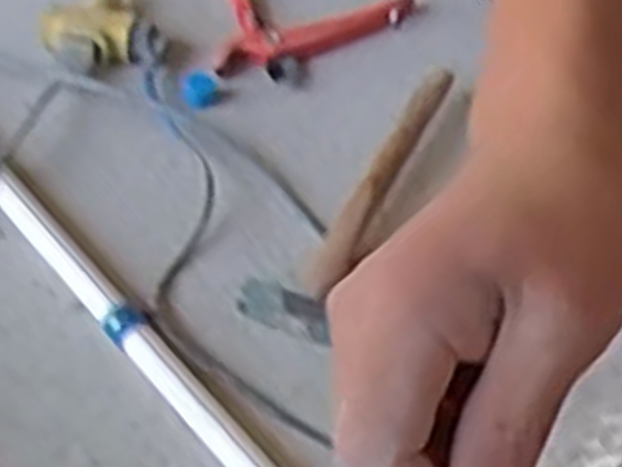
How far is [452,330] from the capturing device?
0.336m

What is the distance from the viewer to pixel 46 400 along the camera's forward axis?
2.731ft

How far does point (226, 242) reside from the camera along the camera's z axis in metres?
0.947

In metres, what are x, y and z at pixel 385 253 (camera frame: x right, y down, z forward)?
(0.021, 0.006, 0.355)

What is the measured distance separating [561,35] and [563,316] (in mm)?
89

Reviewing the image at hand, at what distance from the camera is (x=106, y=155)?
0.994 meters

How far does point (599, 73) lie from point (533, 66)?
2.1 centimetres

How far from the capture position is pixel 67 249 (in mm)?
915

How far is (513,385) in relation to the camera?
13.39 inches

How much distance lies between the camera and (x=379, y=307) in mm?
340

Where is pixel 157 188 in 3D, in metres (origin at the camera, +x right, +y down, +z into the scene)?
(-0.123, -0.036, 0.974)

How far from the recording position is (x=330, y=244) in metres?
0.921

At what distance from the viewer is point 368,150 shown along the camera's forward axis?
1.071 metres

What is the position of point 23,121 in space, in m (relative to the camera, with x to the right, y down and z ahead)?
(-0.238, -0.092, 1.006)
